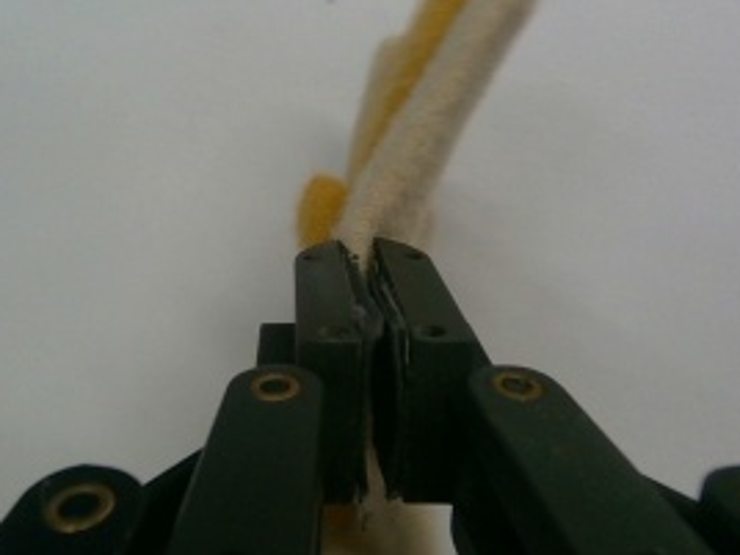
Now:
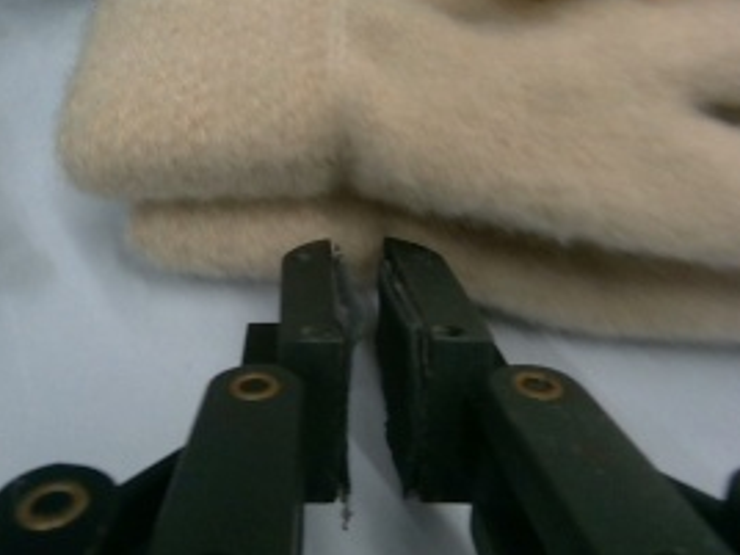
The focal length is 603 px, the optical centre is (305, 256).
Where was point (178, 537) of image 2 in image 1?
on the gripper
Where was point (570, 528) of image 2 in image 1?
on the gripper
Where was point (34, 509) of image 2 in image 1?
on the gripper
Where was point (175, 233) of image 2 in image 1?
out of view
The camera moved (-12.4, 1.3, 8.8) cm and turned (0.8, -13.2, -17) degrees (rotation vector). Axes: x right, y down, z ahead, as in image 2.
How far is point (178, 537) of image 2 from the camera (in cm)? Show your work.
Match in image 1: it moves with the camera, so can't triangulate
Depth ≈ 5.0 cm
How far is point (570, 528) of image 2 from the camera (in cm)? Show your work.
Match in image 1: it moves with the camera, so can't triangulate
Depth ≈ 5.1 cm
